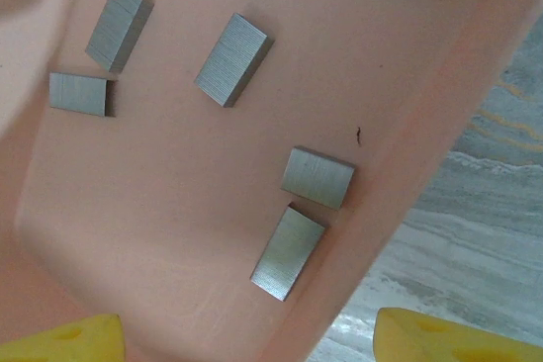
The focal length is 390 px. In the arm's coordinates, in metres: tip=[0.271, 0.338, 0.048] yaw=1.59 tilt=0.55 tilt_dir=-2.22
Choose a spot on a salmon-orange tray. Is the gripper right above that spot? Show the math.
Salmon-orange tray: at (155, 224)
Spot straight below the gripper: (283, 293)
Error right in the picture: about -0.048 m
Error up in the picture: about 0.017 m
Picture right, in the arm's axes = (cos(yaw), sin(yaw)) = (cos(1.59), sin(1.59)) = (-0.019, 1.000)
Picture up, in the arm's axes = (-sin(yaw), cos(yaw)) = (-1.000, -0.019)
Move = error right * picture right + error up * picture up = -0.048 * (-0.019, 1.000) + 0.017 * (-1.000, -0.019) = (-0.016, -0.048) m
New position = tip + move = (0.271, 0.338) + (-0.016, -0.048) = (0.255, 0.290) m
Length of the move = sqrt((-0.016)^2 + (-0.048)^2) = 0.051 m
Lined up (within 0.02 m)? 0.051 >= 0.02, so no
